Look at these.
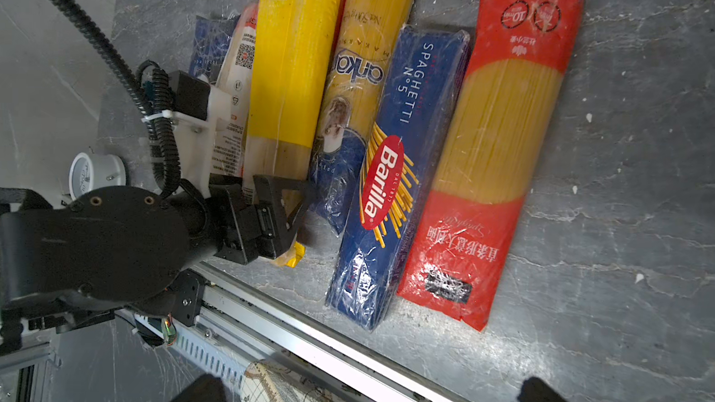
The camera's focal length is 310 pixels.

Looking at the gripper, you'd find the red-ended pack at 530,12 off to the right in this shot.
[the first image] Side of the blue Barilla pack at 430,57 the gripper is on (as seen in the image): left
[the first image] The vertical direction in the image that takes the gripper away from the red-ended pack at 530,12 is down.
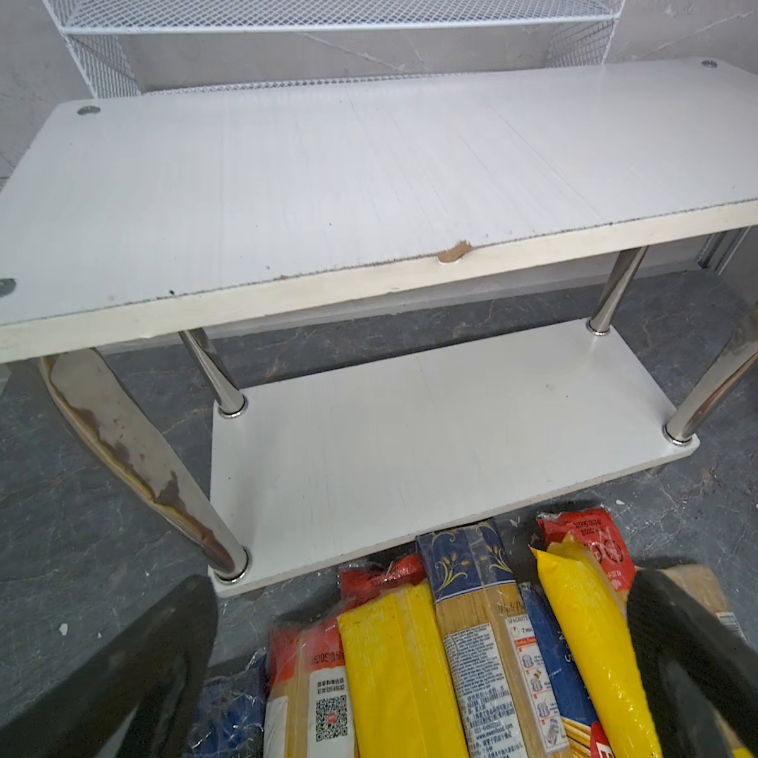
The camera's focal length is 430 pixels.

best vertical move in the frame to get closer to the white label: down
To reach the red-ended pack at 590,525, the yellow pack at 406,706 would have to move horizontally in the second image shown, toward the right.
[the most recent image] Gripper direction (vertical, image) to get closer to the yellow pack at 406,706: down.
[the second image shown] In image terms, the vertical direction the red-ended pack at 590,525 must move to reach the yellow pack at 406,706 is down.
